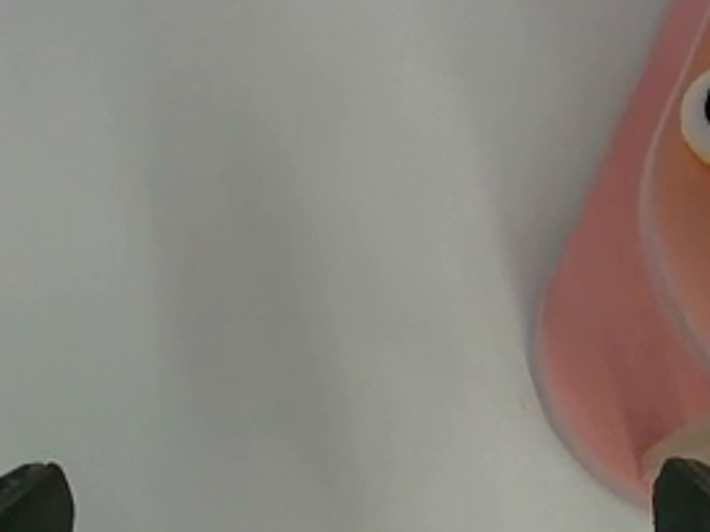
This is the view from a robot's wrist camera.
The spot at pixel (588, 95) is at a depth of 0.606 meters.
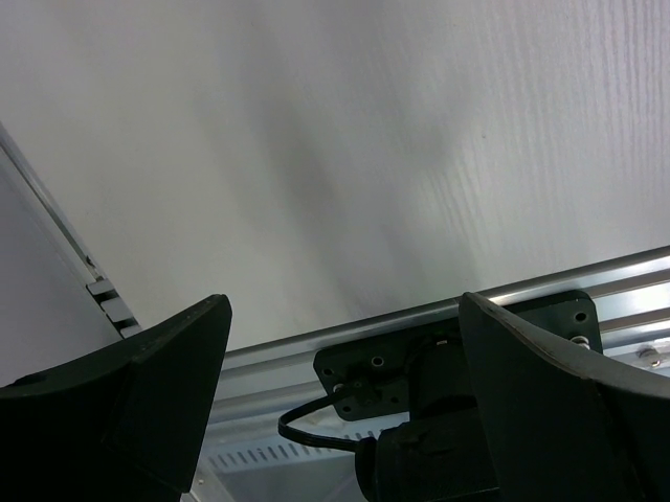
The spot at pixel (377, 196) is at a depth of 0.254 meters.
